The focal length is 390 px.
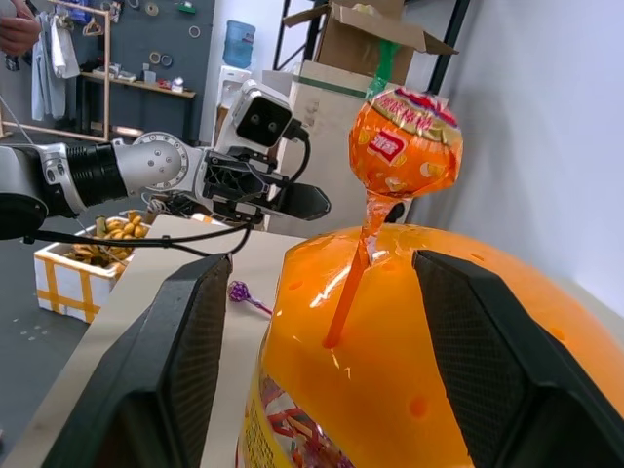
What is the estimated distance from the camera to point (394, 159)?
9.7 centimetres

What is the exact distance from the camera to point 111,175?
13.80 inches

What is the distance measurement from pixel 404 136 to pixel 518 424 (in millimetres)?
66

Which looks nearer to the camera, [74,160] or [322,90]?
[74,160]

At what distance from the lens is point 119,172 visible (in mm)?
352

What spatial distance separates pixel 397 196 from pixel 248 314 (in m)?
0.38

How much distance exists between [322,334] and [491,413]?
0.199 feet

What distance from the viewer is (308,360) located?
0.12 metres

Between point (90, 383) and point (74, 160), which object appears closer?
point (90, 383)

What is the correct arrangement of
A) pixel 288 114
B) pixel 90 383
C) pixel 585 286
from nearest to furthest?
pixel 90 383 → pixel 288 114 → pixel 585 286

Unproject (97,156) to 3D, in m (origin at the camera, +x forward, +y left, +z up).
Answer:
(0.347, 0.189, 0.070)

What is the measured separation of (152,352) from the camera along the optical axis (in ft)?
0.20

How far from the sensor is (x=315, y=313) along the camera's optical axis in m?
0.13

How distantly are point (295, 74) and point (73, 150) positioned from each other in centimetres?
72.5

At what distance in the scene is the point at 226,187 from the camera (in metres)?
0.34

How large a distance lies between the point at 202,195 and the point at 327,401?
0.909 ft

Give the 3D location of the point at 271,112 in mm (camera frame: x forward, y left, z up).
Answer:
(331, 30, 104)

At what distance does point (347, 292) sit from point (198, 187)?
0.28m

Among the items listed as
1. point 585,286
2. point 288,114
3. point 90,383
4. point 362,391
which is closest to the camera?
point 90,383

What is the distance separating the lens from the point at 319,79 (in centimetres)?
96.0

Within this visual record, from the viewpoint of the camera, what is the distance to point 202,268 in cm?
8.6

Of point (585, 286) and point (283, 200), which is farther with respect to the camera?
point (585, 286)

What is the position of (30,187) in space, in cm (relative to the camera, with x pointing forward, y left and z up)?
(31.3, 22.7, 3.8)
